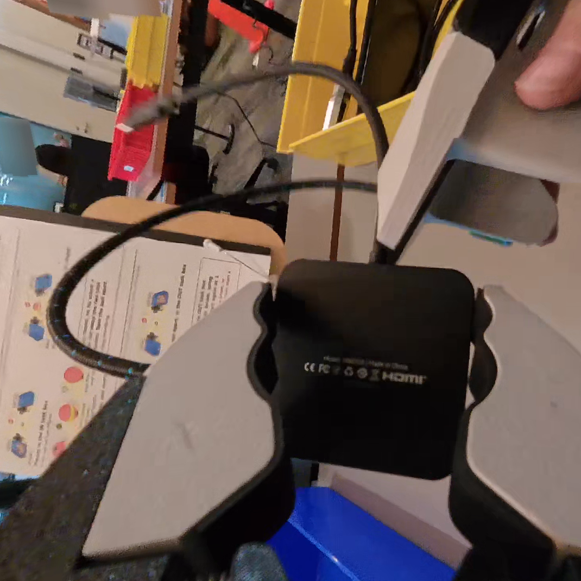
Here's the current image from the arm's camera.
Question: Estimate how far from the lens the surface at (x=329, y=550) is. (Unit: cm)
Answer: 33.8 cm

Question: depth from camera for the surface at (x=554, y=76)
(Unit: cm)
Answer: 10.5 cm

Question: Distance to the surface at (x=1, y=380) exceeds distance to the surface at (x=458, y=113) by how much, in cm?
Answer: 44.3 cm

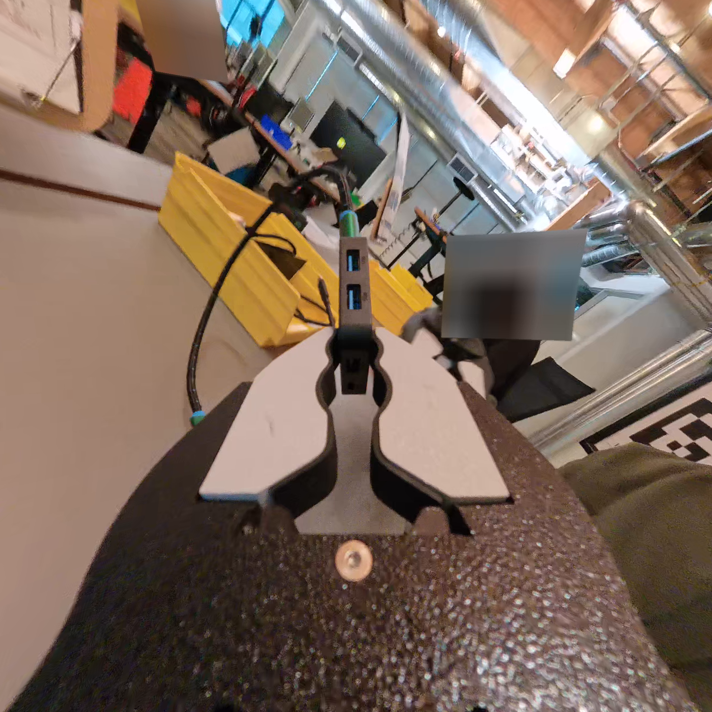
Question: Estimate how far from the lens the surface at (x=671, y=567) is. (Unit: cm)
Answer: 26.4 cm

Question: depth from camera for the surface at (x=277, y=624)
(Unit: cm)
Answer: 4.2 cm

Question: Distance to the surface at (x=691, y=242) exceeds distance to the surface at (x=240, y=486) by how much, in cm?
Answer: 268.0 cm

